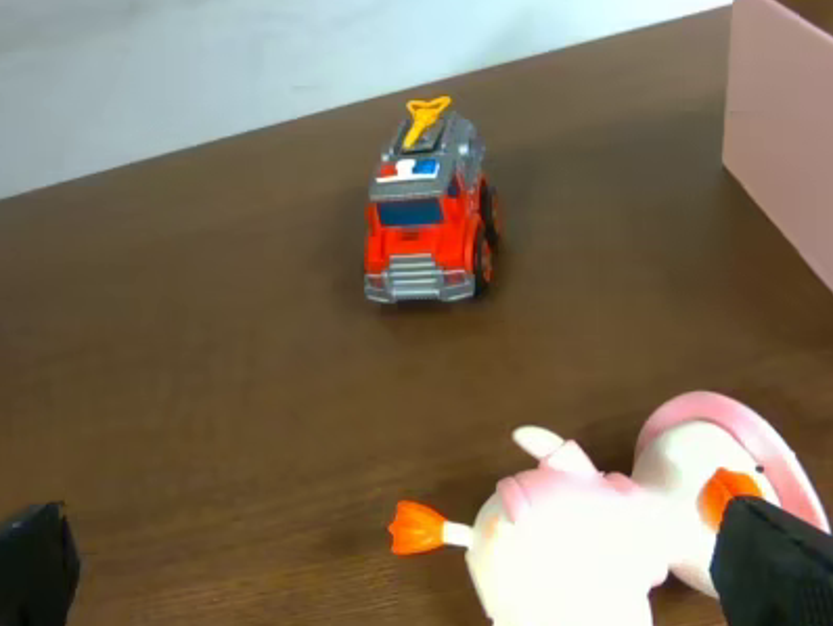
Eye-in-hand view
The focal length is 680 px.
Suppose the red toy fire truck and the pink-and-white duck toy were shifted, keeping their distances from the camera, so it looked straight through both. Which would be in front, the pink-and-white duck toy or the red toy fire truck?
The pink-and-white duck toy

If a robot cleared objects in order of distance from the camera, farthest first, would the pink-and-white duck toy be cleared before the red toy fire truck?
No

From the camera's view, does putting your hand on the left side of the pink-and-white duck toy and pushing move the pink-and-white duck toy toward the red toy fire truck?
No

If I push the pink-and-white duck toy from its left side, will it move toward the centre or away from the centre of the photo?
Away from the centre

